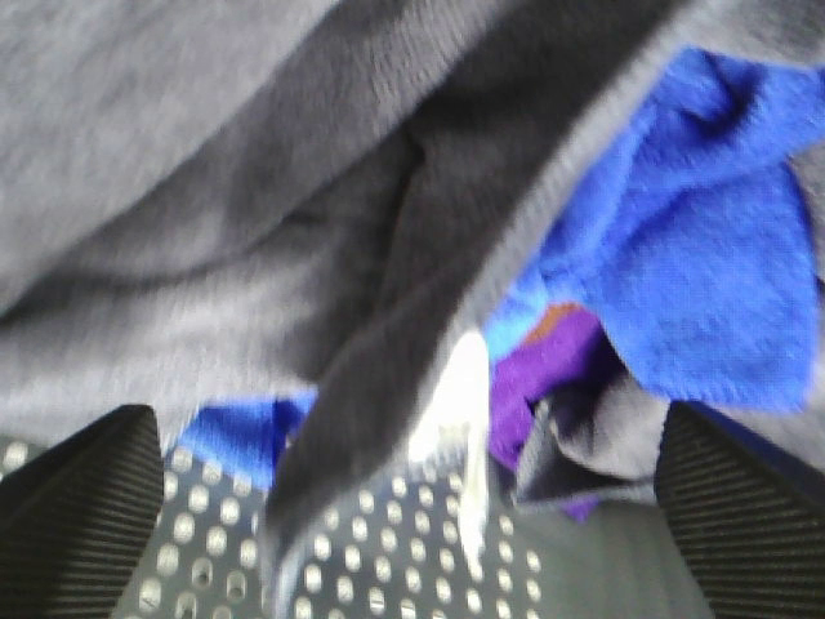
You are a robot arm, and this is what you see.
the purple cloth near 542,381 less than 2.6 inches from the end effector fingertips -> nope
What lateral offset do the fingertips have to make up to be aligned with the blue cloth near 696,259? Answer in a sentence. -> The lateral shift required before the jaws line up with the blue cloth near 696,259 is 6.5 centimetres to the right.
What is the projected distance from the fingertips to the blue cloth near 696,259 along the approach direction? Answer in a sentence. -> Counting only the direction the gripper points, the blue cloth near 696,259 is ahead of the jaw tips by 3.4 centimetres.
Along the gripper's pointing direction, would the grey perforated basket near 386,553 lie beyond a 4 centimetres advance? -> yep
